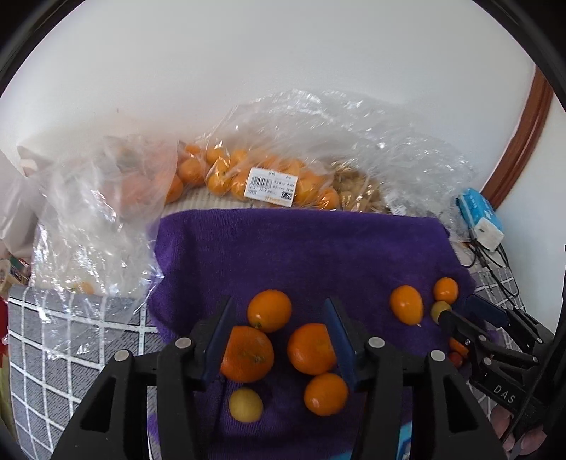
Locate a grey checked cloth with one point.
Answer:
(52, 388)

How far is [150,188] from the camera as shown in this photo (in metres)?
0.180

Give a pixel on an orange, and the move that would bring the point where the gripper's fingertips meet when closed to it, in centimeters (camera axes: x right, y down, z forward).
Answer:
(269, 310), offset (-0.7, 1.1, 2.0)

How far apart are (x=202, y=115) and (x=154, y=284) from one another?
246 mm

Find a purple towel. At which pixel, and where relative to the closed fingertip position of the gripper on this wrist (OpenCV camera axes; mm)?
[301, 247], offset (22, -33, 87)

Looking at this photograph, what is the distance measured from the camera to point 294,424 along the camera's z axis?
0.395ft

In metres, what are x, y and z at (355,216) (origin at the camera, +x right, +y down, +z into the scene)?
(0.081, -0.033, 0.223)

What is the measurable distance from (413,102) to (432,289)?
11.77 inches

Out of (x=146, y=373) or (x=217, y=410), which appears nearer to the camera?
(x=146, y=373)

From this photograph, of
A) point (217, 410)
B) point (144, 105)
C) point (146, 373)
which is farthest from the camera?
point (144, 105)

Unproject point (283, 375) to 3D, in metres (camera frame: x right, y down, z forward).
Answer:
(0.003, 0.097, 0.144)

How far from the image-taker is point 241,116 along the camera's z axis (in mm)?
222

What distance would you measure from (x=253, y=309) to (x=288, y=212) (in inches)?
3.88

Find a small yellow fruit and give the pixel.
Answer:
(245, 404)

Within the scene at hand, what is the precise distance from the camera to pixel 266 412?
12.4cm

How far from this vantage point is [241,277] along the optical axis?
18.9 centimetres

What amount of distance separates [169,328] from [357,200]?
0.249m

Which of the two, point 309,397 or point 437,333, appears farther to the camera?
point 437,333

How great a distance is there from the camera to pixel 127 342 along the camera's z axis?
133 millimetres

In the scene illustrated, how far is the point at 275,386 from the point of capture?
0.452 ft

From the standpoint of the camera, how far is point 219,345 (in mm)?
82
